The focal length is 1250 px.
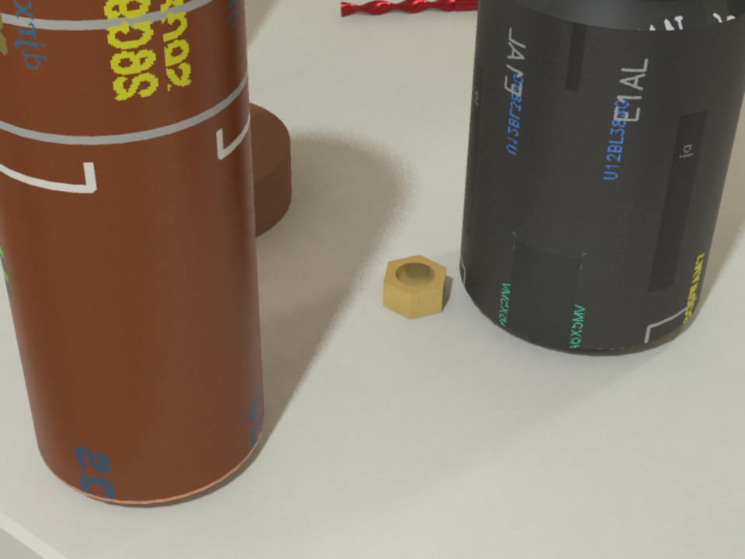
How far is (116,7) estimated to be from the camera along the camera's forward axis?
0.677 feet

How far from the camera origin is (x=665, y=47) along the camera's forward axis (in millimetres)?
267

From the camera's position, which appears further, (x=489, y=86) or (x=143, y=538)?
(x=489, y=86)

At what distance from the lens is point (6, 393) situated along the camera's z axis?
30.9cm

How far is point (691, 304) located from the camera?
1.067 feet

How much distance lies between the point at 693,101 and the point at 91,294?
0.138 m

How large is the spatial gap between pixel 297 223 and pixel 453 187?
0.052 metres

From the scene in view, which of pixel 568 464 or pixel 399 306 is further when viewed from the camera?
pixel 399 306

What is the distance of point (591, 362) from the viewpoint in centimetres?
32.2

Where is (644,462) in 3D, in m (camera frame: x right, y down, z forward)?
(0.064, 0.043, 0.293)

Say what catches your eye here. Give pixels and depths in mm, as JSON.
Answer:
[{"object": "nut", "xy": [414, 286], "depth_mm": 333}]

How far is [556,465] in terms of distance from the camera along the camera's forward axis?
0.958ft

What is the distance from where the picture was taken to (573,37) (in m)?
0.269

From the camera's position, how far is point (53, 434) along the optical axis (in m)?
0.271

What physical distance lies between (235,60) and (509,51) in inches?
3.05

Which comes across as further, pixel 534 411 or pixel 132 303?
pixel 534 411

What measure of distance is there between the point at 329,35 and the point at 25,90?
10.52 inches

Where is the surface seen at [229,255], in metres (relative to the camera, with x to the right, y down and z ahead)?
(-0.029, -0.005, 0.250)
